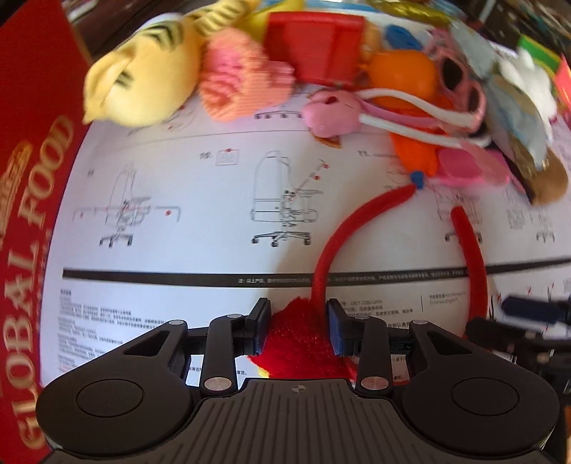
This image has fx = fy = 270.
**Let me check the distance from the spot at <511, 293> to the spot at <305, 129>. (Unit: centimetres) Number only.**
23.7

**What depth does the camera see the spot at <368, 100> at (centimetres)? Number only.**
21.5

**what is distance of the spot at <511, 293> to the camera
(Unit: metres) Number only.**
0.176

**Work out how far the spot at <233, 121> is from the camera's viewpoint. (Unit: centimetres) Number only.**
22.4

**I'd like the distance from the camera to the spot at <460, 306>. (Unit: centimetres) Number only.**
17.3

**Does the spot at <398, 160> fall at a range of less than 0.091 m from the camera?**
no

